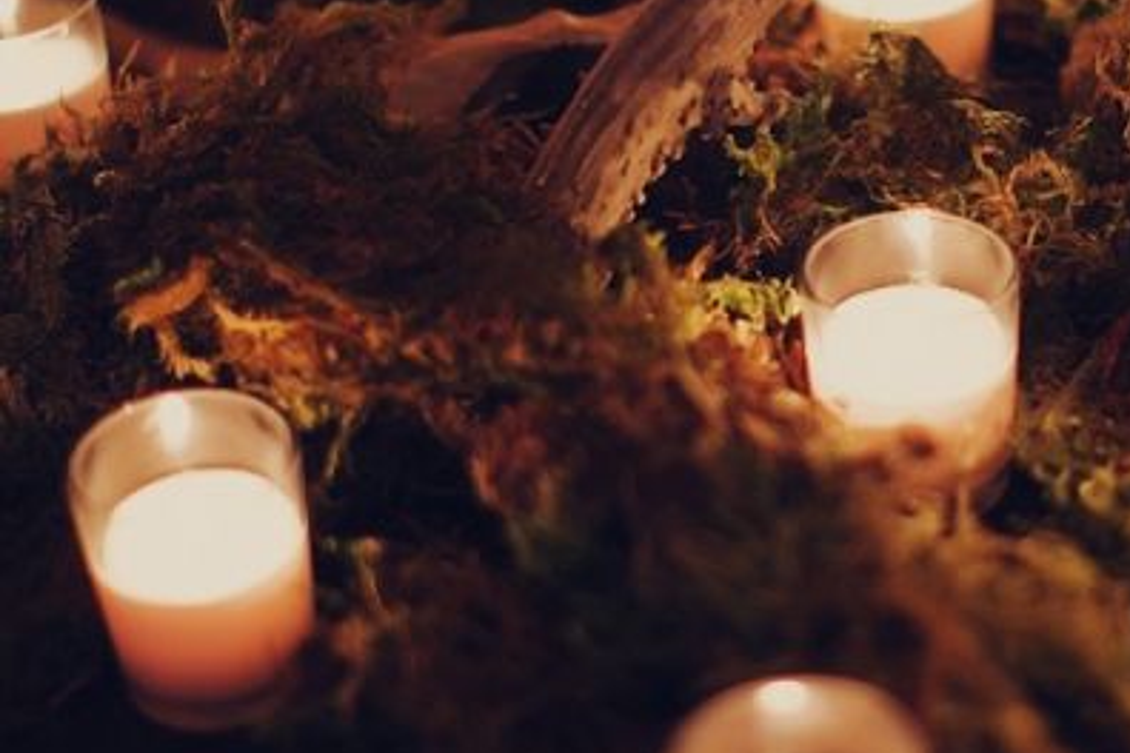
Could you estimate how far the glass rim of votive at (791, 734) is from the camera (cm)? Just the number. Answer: 86.0
